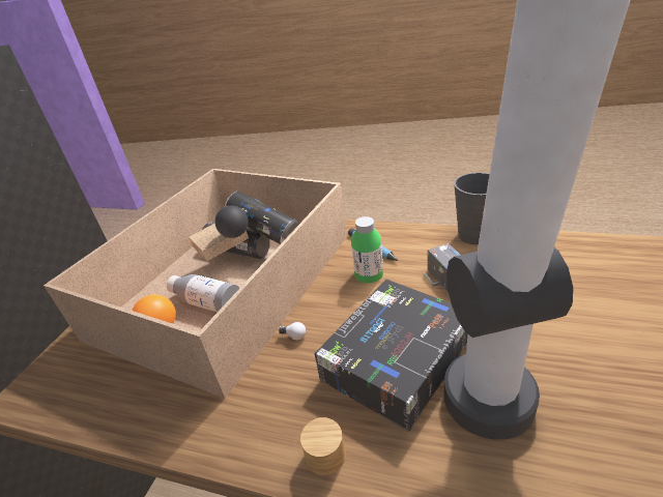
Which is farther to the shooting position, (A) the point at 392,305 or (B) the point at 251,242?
(B) the point at 251,242

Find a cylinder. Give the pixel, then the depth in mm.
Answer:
[323,446], 470 mm

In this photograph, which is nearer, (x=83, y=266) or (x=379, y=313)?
(x=379, y=313)

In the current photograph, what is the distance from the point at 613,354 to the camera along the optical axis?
0.570 metres

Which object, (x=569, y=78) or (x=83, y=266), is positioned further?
(x=83, y=266)

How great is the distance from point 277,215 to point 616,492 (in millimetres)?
594

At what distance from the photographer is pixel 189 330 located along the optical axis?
0.525 meters

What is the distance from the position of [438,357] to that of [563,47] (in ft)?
1.216

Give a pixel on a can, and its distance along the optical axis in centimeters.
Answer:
[263, 217], 77.4 centimeters

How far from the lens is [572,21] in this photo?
0.249 metres

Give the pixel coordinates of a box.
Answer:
(213, 242)

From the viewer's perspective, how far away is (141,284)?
0.795 meters

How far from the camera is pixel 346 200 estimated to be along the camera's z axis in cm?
290.7

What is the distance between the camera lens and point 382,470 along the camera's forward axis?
0.481 meters

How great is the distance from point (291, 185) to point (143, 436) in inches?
19.39

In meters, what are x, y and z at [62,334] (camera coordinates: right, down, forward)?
(-0.450, 0.145, 0.726)

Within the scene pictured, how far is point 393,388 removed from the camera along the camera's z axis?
0.501 m

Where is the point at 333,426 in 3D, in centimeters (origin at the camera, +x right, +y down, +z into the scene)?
(0.1, 20.0, 48.9)

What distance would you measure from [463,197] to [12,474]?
1.159m

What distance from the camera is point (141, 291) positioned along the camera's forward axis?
2.605 feet
